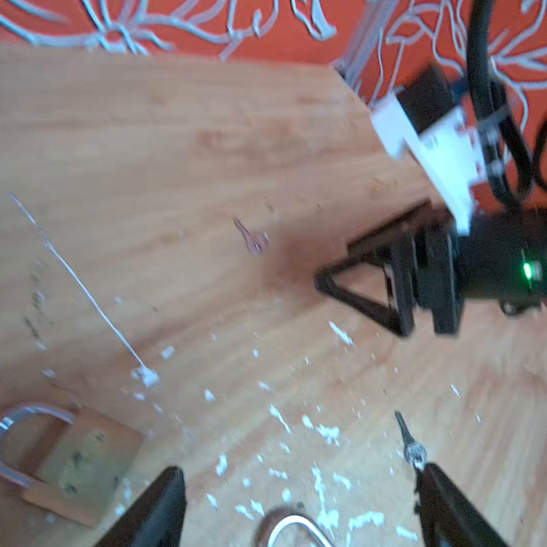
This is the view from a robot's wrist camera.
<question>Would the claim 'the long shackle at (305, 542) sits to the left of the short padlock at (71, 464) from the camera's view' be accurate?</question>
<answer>No.</answer>
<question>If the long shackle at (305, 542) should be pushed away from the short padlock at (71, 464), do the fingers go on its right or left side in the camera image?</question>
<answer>Left.</answer>
